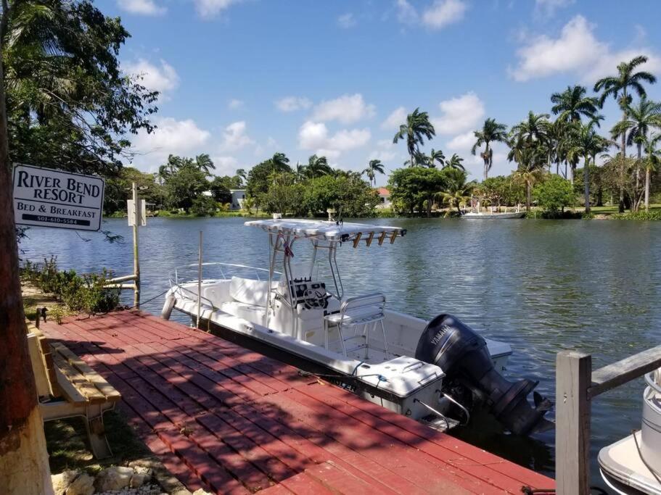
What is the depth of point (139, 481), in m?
3.912
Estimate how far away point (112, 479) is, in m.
3.820
